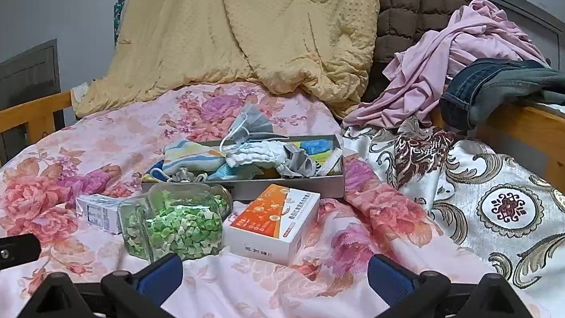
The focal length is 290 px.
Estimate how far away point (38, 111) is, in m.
0.64
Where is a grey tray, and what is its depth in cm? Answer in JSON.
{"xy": [329, 186], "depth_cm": 43.3}
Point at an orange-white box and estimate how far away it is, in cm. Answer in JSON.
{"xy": [268, 231], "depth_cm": 32.4}
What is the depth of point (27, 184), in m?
0.39
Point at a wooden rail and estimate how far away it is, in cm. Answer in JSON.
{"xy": [35, 114], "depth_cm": 63.1}
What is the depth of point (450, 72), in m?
0.54
